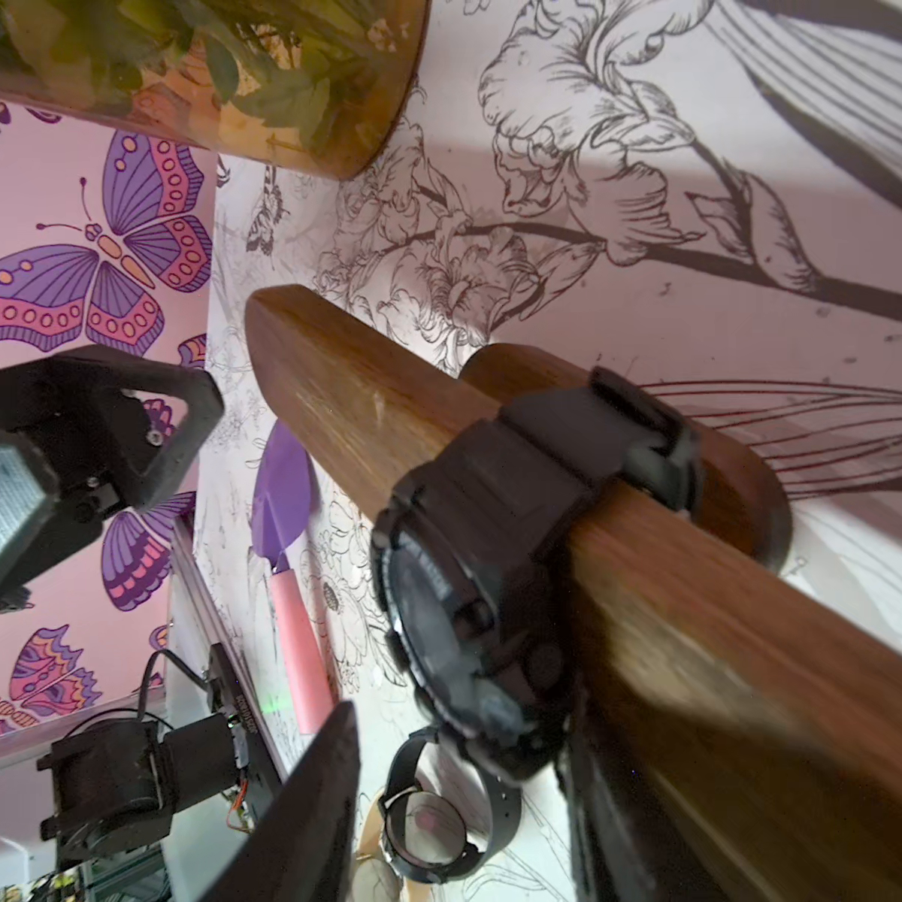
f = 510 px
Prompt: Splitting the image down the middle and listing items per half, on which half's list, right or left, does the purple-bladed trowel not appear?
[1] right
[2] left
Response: 1

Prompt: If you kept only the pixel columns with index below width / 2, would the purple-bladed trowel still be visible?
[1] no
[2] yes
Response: 2

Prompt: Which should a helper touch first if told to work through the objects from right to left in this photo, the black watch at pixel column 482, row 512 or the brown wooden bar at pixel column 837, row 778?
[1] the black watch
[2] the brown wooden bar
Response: 2

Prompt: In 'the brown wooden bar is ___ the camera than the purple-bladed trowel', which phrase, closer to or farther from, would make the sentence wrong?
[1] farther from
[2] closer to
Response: 1

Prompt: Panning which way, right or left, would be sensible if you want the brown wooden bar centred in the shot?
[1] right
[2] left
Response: 1

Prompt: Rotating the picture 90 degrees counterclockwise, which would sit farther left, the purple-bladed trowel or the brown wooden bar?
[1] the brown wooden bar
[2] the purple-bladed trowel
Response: 2

